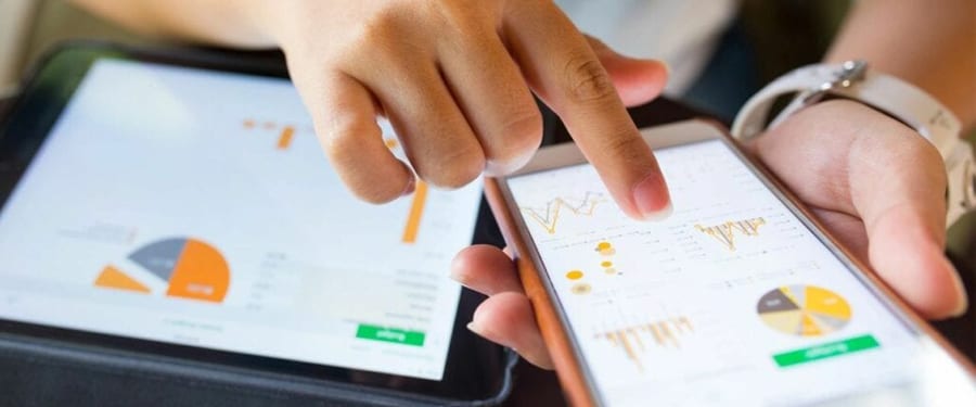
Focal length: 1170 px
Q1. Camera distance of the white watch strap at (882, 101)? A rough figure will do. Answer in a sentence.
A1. It's about 305 mm away.

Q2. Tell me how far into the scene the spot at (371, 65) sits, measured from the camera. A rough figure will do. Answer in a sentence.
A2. It's about 255 mm away.

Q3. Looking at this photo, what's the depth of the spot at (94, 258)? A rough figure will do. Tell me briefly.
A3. About 296 mm from the camera.

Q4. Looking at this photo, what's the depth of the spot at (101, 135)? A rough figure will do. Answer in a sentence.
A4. I'd estimate 328 mm.

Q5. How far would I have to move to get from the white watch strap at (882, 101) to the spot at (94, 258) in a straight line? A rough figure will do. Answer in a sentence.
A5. The distance is about 206 mm.

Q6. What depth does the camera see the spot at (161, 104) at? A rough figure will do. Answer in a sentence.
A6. I'd say 339 mm.

